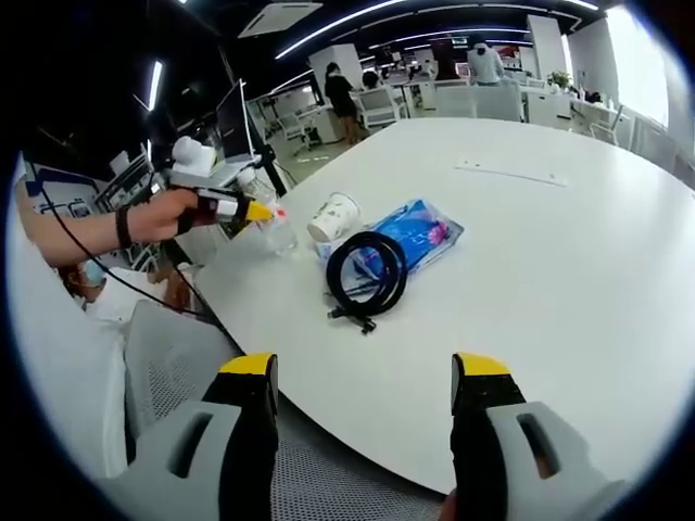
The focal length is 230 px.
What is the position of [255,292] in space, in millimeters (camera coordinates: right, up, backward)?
(-183, -69, -378)

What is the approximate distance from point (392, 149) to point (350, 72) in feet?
16.400

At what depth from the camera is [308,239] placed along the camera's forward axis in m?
0.450

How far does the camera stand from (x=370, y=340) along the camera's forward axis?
255mm

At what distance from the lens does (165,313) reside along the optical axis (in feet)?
0.833

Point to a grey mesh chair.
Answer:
(180,359)

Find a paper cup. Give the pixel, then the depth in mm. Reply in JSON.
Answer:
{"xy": [332, 216], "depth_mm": 386}

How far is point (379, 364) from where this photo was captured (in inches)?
9.06

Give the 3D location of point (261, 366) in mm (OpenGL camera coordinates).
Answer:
(-43, -50, -87)

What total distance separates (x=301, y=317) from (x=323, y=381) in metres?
0.104

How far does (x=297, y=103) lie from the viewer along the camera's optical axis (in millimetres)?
4560

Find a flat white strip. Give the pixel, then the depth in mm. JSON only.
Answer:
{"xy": [510, 170], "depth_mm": 438}

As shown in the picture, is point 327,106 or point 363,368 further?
point 327,106

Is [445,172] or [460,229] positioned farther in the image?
[445,172]

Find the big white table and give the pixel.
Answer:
(565, 282)

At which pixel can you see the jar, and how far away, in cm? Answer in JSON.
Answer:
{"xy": [282, 234], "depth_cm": 40.0}

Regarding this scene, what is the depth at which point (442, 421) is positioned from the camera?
16.3 centimetres

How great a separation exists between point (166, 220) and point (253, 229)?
0.310 m

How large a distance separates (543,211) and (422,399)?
1.239 feet

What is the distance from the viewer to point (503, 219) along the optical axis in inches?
13.12

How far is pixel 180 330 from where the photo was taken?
25.3cm

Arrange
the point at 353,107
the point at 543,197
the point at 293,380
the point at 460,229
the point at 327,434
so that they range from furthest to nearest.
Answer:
the point at 353,107, the point at 543,197, the point at 460,229, the point at 293,380, the point at 327,434

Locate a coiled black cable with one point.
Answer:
(367, 272)
